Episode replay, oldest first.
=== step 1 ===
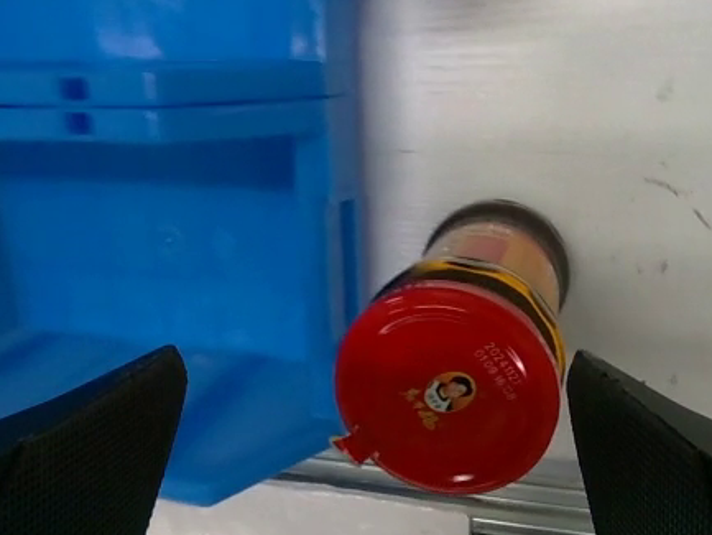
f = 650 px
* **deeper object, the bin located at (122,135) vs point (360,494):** point (360,494)
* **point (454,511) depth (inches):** 13.6
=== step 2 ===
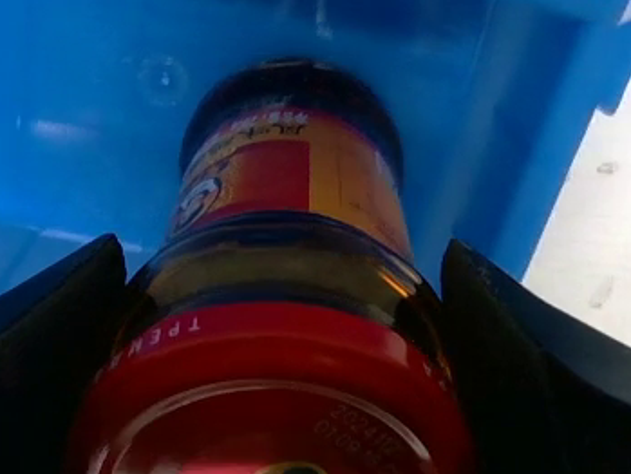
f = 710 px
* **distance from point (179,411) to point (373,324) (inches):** 1.1
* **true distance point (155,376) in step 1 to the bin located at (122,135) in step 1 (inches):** 4.2
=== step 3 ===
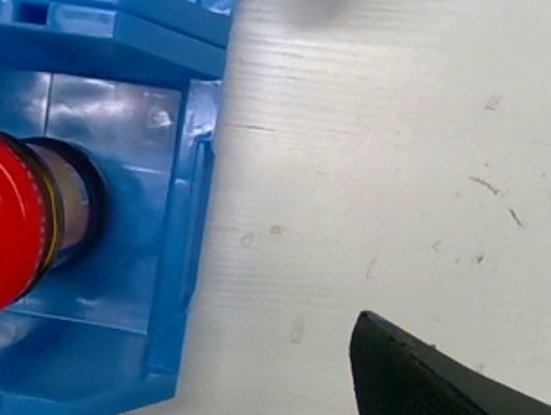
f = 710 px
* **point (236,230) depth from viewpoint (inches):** 14.0
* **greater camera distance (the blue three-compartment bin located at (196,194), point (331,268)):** point (331,268)
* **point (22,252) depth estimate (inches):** 8.5
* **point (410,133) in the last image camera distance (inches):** 14.1
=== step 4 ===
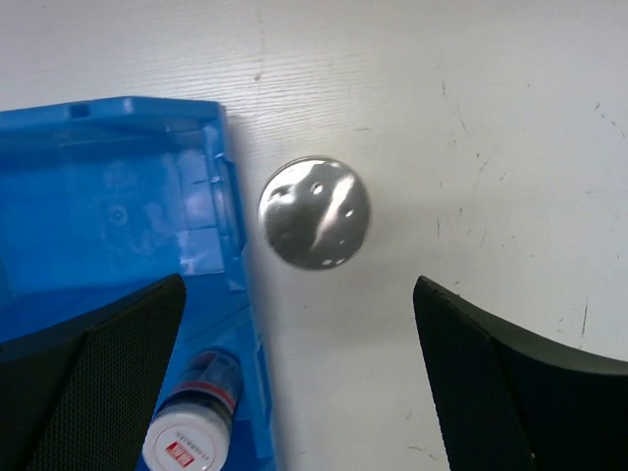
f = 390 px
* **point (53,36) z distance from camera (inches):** 12.0
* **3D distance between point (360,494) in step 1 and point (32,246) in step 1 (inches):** 9.4
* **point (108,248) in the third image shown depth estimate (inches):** 13.8
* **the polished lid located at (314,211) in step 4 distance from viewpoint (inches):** 13.3
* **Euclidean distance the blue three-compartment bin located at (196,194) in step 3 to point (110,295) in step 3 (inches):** 3.4
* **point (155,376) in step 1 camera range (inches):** 5.4
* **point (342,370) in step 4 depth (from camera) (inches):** 14.7
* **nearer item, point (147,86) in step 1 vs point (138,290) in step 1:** point (147,86) in step 1
